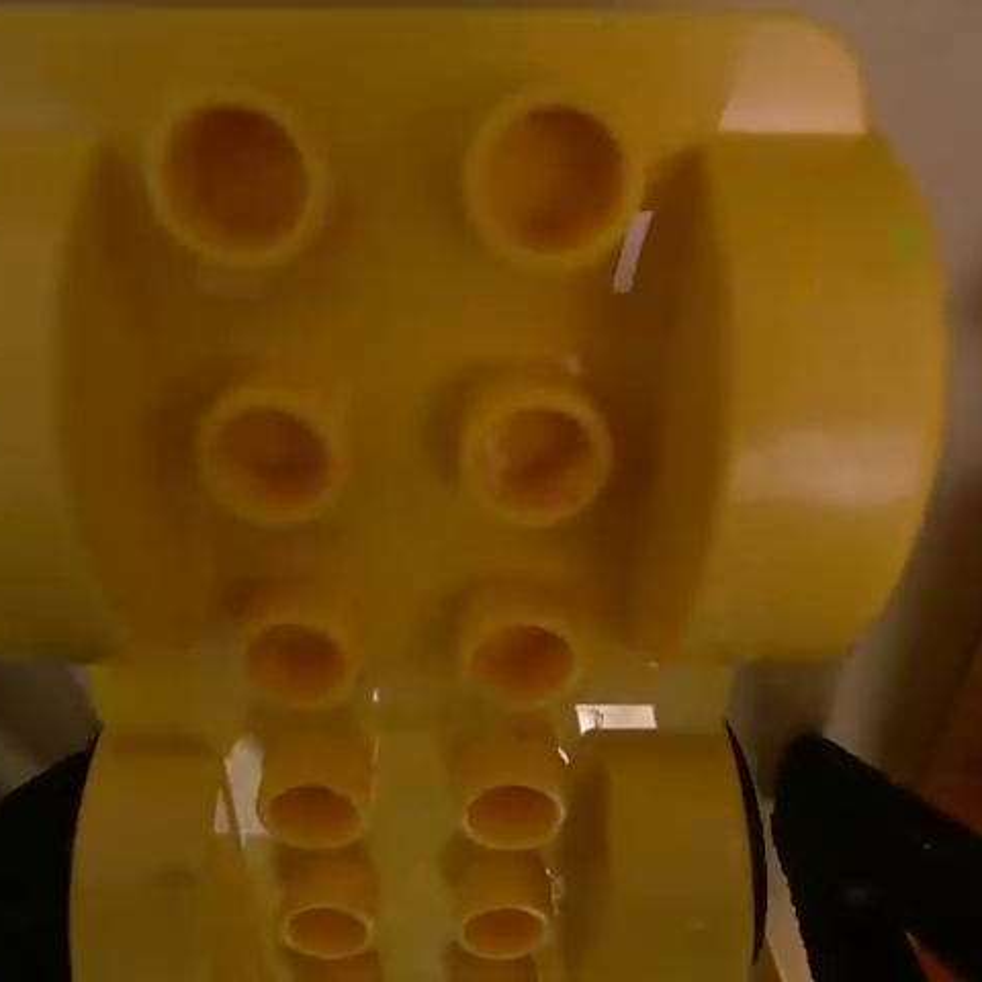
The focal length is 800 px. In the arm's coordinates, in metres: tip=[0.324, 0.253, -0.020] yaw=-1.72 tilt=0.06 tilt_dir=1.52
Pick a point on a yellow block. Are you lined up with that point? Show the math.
Yellow block: pixel (406, 307)
Where the gripper would land: (451, 788)
Gap right in the picture ~ -0.001 m
Gap up in the picture ~ 0.061 m
Picture right, in the arm's axes = (cos(yaw), sin(yaw)) = (cos(-1.72), sin(-1.72)) = (-0.149, -0.989)
Picture up, in the arm's axes = (-sin(yaw), cos(yaw)) = (0.989, -0.149)
Move = gap right * picture right + gap up * picture up = -0.001 * (-0.149, -0.989) + 0.061 * (0.989, -0.149) = (0.060, -0.008) m
New position = tip + move = (0.324, 0.253) + (0.060, -0.008) = (0.384, 0.245) m
Distance to move = sqrt(0.060**2 + (-0.008)**2) = 0.061 m
Lined up (within 0.02 m)? 0.061 >= 0.02, so no
